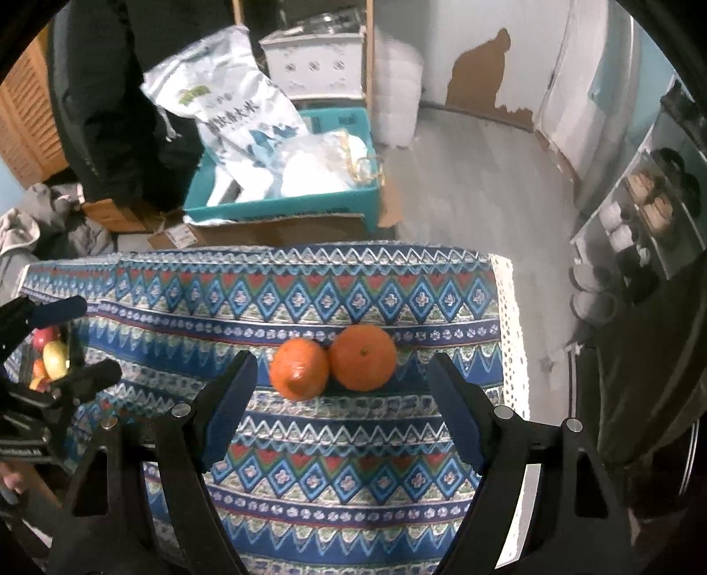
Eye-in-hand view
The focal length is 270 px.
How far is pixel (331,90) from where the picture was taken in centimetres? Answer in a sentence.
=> From the lens, pixel (331,90) is about 50.5 cm away.
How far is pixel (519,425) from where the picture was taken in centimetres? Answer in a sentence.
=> From the lens, pixel (519,425) is about 6.2 cm away.
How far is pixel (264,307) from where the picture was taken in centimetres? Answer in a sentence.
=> From the lens, pixel (264,307) is about 32.0 cm away.
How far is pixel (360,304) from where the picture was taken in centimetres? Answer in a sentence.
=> From the lens, pixel (360,304) is about 31.4 cm away.
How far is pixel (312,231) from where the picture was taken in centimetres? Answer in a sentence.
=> From the lens, pixel (312,231) is about 48.9 cm away.
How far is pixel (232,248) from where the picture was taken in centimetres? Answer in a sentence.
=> From the lens, pixel (232,248) is about 35.2 cm away.
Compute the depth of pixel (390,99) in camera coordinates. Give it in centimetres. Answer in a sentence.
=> Pixel (390,99) is at a depth of 80.2 cm.
